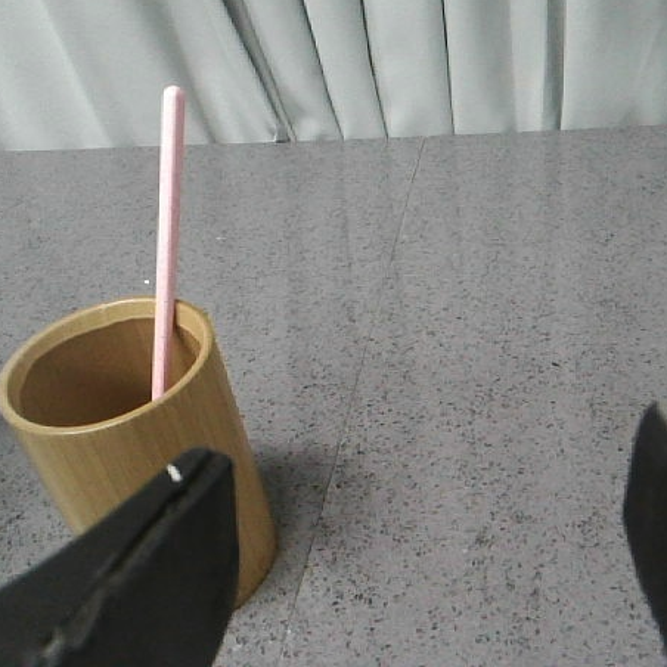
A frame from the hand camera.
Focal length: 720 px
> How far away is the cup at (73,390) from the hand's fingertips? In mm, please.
Approximately 249 mm
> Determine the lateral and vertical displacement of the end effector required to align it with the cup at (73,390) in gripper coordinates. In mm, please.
Left by 150 mm; down by 78 mm
